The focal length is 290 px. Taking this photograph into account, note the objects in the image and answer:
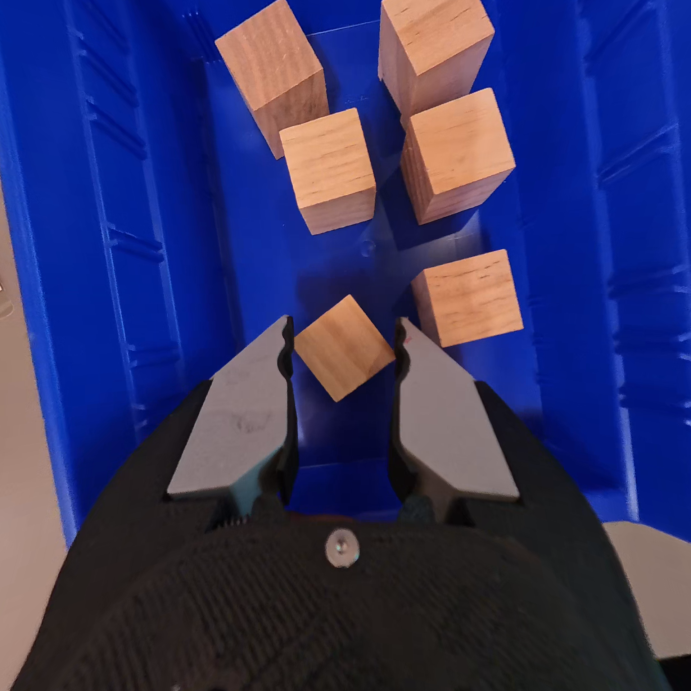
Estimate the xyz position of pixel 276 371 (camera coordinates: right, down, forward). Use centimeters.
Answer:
(-2.3, 0.9, 9.5)

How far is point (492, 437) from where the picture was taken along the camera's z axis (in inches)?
2.93

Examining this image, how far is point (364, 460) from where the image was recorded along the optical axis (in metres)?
0.18

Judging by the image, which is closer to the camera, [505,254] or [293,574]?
[293,574]

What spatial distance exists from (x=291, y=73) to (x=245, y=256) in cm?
9.3

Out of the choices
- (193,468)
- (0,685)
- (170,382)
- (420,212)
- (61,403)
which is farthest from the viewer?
(0,685)

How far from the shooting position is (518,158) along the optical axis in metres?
0.16

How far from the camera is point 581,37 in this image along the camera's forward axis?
120 mm

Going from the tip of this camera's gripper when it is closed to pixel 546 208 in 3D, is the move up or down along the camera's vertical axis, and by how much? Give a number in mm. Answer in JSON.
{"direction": "up", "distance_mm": 57}

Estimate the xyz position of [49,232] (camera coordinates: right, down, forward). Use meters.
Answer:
(-0.093, -0.035, 0.090)

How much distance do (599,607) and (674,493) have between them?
0.11 metres

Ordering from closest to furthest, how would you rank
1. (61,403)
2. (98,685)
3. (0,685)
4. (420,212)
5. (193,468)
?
1. (98,685)
2. (193,468)
3. (61,403)
4. (420,212)
5. (0,685)

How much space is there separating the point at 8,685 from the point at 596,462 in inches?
16.39

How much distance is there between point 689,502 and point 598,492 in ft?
0.10

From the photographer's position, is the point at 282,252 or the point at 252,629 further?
the point at 282,252

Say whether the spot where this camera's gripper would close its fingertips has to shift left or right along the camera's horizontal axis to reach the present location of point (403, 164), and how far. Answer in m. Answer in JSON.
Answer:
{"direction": "right", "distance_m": 0.034}

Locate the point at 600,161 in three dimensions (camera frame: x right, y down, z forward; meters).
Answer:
(0.105, -0.076, 0.119)

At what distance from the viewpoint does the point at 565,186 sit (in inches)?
5.38

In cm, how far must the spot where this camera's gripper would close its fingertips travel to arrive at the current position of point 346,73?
14.9

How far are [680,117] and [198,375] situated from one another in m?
0.21

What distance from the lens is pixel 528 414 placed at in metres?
0.17

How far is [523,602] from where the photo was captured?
44 mm

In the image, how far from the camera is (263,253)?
18.1cm

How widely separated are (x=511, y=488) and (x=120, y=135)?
0.602ft

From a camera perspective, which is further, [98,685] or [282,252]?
[282,252]

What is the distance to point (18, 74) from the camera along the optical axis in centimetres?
8.8

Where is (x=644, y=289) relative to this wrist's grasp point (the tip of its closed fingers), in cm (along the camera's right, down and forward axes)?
(11.3, -0.7, -4.3)
